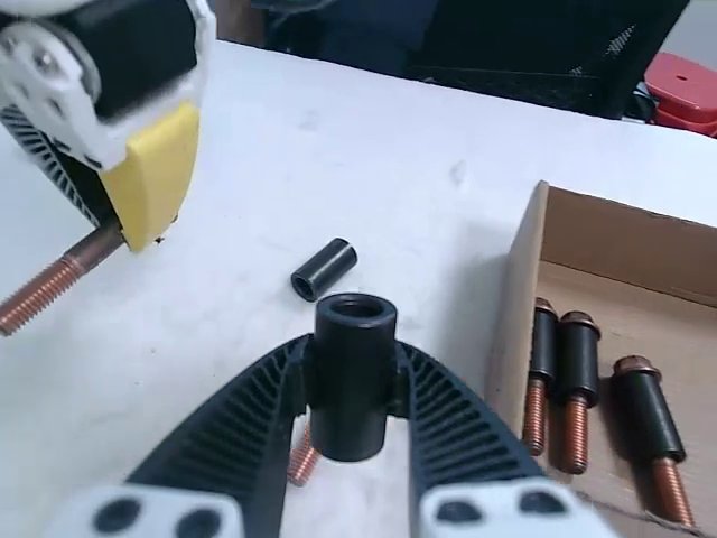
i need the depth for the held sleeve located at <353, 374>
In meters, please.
0.119 meters from the camera.

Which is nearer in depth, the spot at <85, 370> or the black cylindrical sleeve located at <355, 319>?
The nearer one is the black cylindrical sleeve located at <355, 319>.

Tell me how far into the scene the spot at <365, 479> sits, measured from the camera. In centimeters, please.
Roughly 19.7 centimeters from the viewpoint.

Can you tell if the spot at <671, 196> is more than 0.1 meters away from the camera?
Yes

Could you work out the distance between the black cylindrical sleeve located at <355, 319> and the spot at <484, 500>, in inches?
Roughly 2.0 inches.

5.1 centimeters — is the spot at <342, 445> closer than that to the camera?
No

